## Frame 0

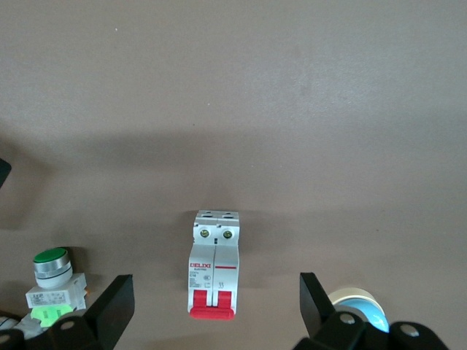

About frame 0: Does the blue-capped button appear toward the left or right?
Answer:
right
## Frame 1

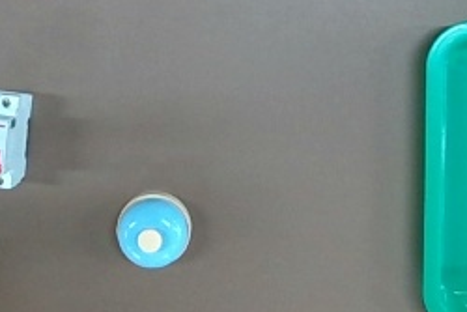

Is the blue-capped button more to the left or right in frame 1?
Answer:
left
